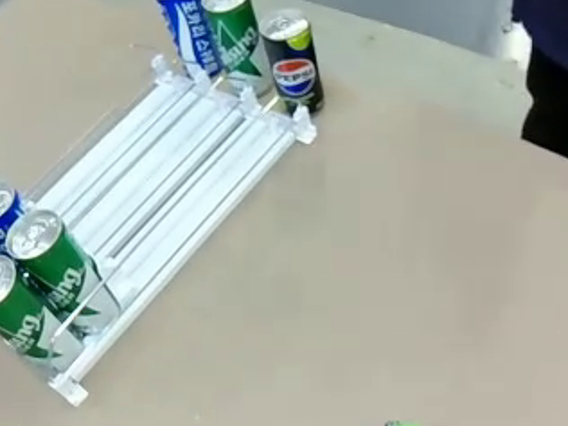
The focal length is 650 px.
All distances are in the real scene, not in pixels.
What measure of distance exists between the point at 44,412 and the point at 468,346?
1.280ft

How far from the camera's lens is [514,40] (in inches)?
81.31

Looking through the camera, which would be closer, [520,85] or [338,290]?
[338,290]

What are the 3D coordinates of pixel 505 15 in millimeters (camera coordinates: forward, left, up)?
(2155, -794, 696)

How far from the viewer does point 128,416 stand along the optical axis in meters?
0.55

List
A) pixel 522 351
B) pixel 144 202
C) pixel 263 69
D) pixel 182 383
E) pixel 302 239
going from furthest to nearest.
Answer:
pixel 263 69 > pixel 144 202 > pixel 302 239 > pixel 182 383 > pixel 522 351

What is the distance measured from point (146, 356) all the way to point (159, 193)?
19.1 cm

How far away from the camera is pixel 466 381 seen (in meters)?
0.51

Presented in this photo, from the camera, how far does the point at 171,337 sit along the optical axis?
590 mm

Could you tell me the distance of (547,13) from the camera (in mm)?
870

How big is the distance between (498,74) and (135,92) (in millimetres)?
1489

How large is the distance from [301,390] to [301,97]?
0.32 m

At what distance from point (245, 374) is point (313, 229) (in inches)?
6.30

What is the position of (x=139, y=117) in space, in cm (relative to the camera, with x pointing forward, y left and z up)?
(77.3, 17.4, 11.6)

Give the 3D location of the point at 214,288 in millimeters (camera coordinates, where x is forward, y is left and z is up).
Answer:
(613, 65, -71)

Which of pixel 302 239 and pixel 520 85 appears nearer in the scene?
pixel 302 239

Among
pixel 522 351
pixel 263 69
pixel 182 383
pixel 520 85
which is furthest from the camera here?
pixel 520 85

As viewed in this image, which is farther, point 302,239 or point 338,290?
point 302,239

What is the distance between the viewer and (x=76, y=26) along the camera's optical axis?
957 mm

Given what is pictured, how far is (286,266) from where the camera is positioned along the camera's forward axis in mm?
613

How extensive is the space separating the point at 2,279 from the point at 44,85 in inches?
18.74

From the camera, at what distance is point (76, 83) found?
860 mm

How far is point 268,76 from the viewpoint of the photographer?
0.76 meters
